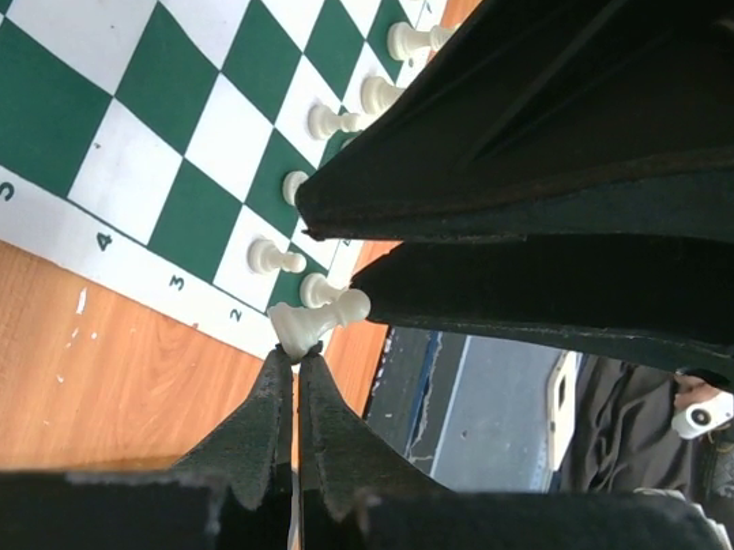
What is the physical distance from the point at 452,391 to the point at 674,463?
87.6 cm

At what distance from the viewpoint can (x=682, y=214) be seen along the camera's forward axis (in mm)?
92

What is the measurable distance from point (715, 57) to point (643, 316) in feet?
0.17

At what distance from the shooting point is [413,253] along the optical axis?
0.505 feet

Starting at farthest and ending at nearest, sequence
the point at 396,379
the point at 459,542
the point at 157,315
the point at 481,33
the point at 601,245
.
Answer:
the point at 396,379, the point at 157,315, the point at 601,245, the point at 481,33, the point at 459,542

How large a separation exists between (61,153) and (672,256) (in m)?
0.17

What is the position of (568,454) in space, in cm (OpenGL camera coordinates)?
(34.5, -31.1, -105.1)

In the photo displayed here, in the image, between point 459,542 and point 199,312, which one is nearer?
point 459,542

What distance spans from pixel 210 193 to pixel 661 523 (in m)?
0.21

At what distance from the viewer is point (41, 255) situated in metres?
0.17

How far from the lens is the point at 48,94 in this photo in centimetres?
16.6

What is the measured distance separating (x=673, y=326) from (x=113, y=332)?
168mm

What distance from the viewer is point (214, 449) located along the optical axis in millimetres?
83

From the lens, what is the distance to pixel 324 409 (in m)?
0.10

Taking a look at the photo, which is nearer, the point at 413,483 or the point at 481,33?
the point at 413,483

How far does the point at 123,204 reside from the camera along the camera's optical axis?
0.19 m

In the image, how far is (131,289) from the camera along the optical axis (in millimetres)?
201

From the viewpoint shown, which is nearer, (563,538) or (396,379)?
(563,538)

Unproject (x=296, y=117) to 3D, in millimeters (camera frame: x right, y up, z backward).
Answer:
(-32, 70, -265)

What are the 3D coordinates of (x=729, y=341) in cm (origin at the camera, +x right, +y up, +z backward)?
(7.0, -1.3, -12.2)

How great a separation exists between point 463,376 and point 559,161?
1.307 ft

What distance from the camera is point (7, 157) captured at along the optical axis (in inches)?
6.24

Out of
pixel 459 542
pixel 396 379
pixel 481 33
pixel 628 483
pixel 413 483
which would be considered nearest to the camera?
pixel 459 542
